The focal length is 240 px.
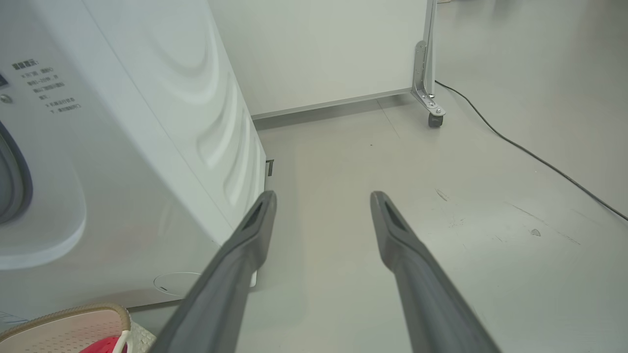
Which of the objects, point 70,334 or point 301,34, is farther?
point 301,34

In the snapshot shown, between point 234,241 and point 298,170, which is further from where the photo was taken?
point 298,170

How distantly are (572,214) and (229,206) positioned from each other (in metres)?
0.738

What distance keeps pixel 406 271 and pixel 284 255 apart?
520 mm

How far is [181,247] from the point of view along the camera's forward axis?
36.6cm

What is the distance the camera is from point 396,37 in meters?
0.764

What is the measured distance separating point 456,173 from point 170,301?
30.76 inches

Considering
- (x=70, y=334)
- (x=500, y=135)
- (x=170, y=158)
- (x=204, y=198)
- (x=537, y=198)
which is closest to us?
(x=170, y=158)

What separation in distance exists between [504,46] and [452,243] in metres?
1.350

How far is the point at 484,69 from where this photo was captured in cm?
105.9

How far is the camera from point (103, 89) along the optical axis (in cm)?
20.6

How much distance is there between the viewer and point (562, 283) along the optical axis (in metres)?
0.416

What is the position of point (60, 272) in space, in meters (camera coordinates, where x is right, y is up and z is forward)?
(-0.403, -0.127, 0.374)

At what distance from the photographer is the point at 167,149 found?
0.934 ft

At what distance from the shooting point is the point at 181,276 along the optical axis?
1.399ft

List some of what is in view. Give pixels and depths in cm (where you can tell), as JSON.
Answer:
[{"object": "cable", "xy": [548, 164]}, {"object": "washing machine", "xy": [147, 122], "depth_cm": 25.8}, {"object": "caster", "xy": [434, 120], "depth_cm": 78.7}]

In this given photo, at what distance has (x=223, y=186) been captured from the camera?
42.4 cm

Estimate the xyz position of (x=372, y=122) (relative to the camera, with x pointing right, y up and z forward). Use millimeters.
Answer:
(237, 275, 909)
